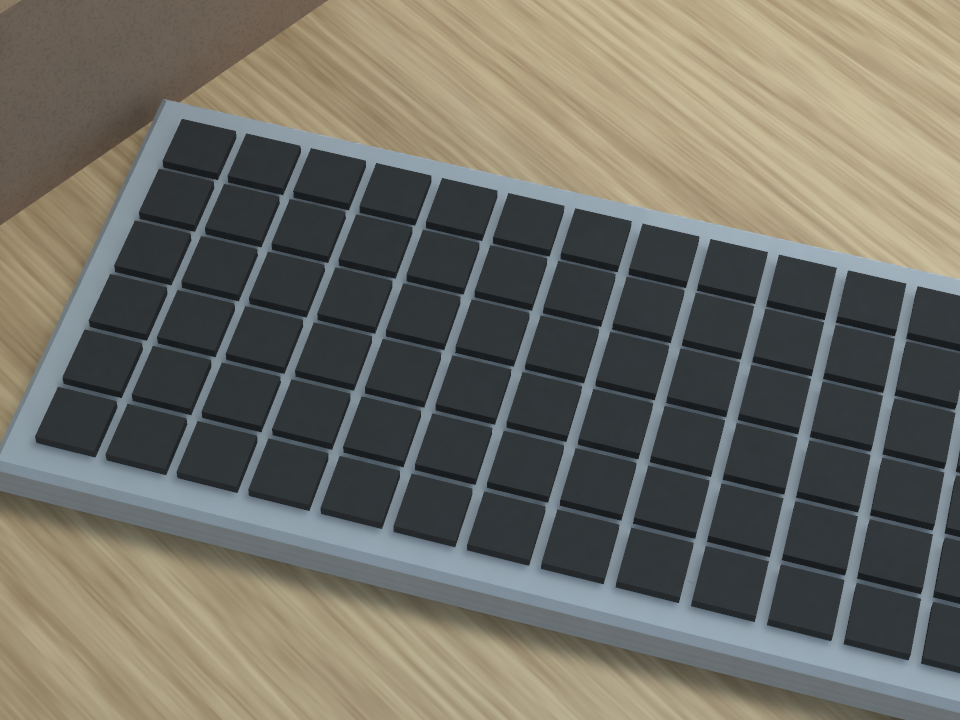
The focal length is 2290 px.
Q: What's the range from the camera to point (748, 345)? Report lengths in inches.
A: Around 23.9 inches
Q: Now find how far point (114, 316) is from the keyboard @ (518, 407). Report lengths in inches.
A: Around 4.3 inches
Q: Could you estimate how far the keyboard @ (518, 407) is from the camera? Report lengths in inches.
A: Around 23.3 inches
Q: Depth of point (202, 436) from the viewer? Report lengths in inches.
A: Around 23.0 inches
Q: How far does point (470, 321) lie from the point of view of this shot? Report lengths in inches.
A: Around 23.9 inches
Q: How far back from the lens is point (114, 316)? Report lengths in inches.
A: Around 23.8 inches
